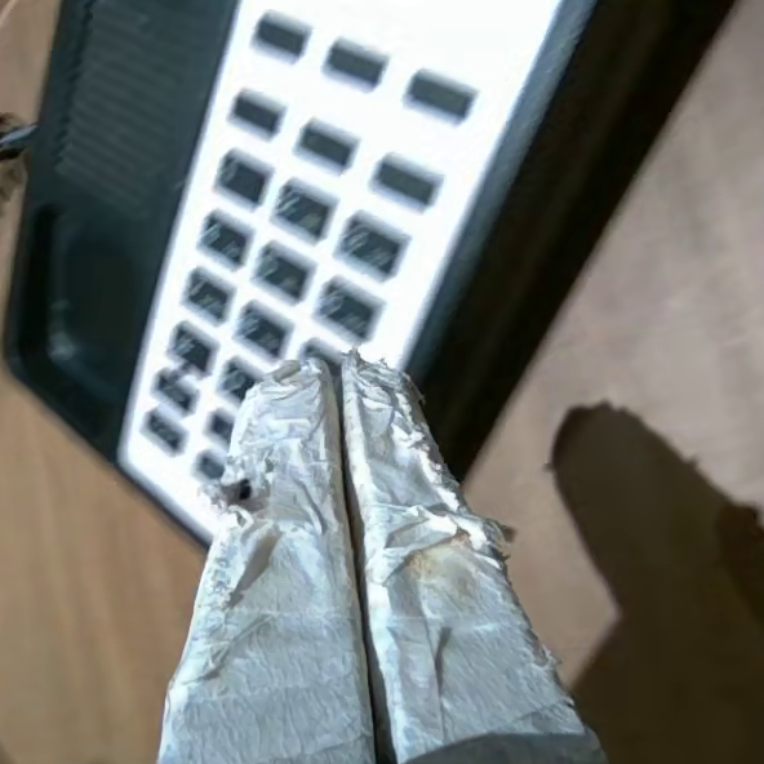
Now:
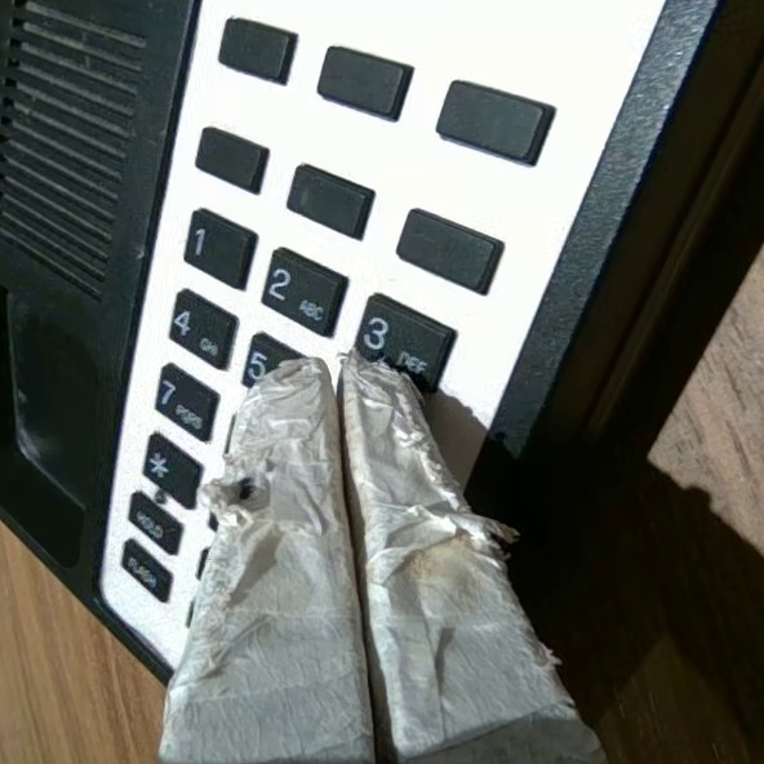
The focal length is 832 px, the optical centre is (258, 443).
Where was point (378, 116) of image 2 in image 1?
[364, 88]
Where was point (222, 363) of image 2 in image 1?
[239, 263]
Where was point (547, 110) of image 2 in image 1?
[475, 91]
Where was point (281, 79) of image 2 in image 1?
[299, 57]
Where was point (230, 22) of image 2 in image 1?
[266, 13]
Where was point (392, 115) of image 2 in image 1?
[373, 87]
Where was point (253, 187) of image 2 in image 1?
[273, 133]
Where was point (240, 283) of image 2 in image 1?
[258, 204]
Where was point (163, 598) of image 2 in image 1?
[176, 452]
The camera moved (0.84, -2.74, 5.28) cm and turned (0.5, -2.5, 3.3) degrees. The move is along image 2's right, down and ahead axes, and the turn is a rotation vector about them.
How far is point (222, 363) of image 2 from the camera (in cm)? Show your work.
Match in image 1: (239, 263)
Lens distortion: small
With the camera's turn undone = (239, 263) rotated by (-0.5, 2.5, -3.3) degrees = (265, 271)
Shift in y = 271 - 363 = -92 px
Pixels from centre = 271 - 443 = -172 px
Depth = (focal length × move down - pixels from centre × move ahead) / shift = (832 × (-2.74) - (-172) × 5.28) / (-92) = (-2279.68 - (-908.16)) / (-92) = -1371.52 / (-92) = 14.9 cm
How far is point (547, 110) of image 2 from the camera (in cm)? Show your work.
Match in image 1: (475, 91)
Lens distortion: small
With the camera's turn undone = (475, 91) rotated by (-0.5, 2.5, -3.3) degrees = (493, 82)
Shift in x = 493 - 547 = -54 px
Pixels from centre = 493 - 258 = 235 px
Depth = (focal length × move right - pixels from centre × move ahead) / shift = (832 × 0.84 - 235 × 5.28) / (-54) = (698.88 - 1240.8) / (-54) = -541.92 / (-54) = 10.0 cm
